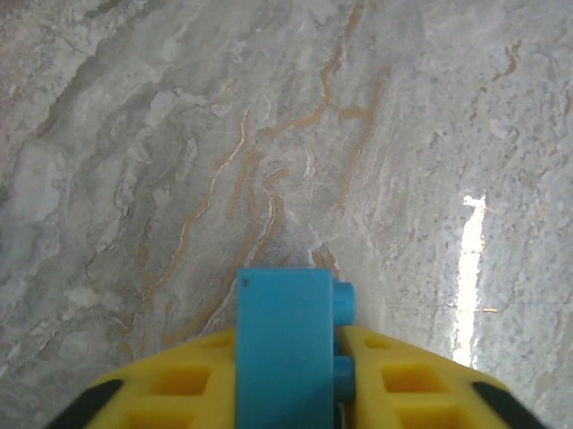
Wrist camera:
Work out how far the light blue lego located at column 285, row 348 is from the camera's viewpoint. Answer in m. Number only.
0.068

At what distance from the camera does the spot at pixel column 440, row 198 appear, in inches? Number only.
4.1

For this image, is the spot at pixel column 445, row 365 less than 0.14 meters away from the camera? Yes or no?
yes

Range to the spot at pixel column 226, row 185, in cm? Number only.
10.4

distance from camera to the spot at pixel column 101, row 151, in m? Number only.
0.105

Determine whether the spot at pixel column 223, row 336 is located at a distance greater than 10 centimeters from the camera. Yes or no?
no

